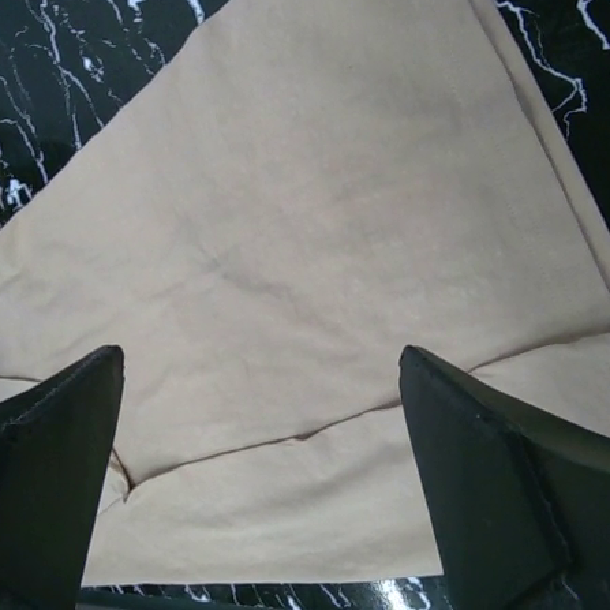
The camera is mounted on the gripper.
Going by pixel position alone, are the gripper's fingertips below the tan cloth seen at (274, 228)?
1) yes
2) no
1)
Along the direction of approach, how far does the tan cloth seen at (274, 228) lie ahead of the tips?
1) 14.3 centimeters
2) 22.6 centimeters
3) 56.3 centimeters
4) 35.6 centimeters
1)
